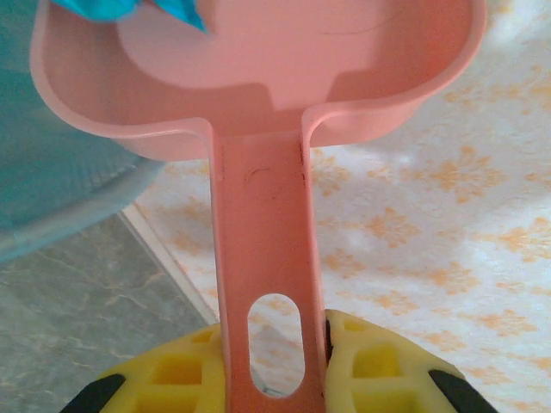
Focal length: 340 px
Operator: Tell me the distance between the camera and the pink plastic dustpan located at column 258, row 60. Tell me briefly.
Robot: Depth: 12.3 cm.
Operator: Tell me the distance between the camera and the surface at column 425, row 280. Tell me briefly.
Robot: Looks like 38.6 cm.
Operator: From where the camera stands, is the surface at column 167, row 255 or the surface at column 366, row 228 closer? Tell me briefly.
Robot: The surface at column 366, row 228 is closer.
